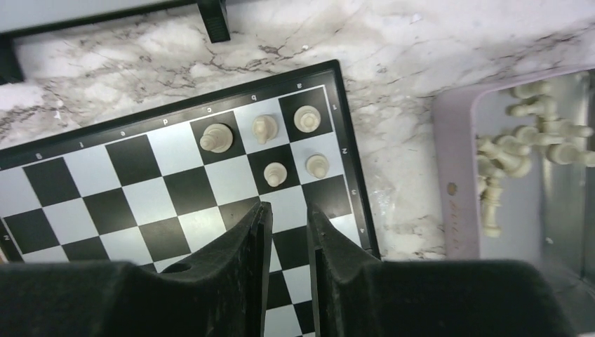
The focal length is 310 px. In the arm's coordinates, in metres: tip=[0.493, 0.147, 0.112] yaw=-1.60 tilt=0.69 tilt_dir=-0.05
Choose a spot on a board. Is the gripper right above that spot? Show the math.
Board: pixel (118, 193)
Spot straight below the gripper: (290, 177)
Error right in the picture ≈ -0.126 m
Error up in the picture ≈ -0.010 m
Picture right, in the arm's axes = (cos(yaw), sin(yaw)) = (cos(-1.60), sin(-1.60)) = (-0.029, -1.000)
Picture up, in the arm's axes = (-sin(yaw), cos(yaw)) = (1.000, -0.029)
Move = error right × picture right + error up × picture up = -0.126 × (-0.029, -1.000) + (-0.010) × (1.000, -0.029) = (-0.006, 0.126) m
Target = tip + move = (0.493, 0.147) + (-0.006, 0.126) = (0.487, 0.273) m
Distance to move = √((-0.006)² + 0.126²) = 0.126 m
Lined up (within 0.02 m)? 0.126 ≥ 0.02, so no
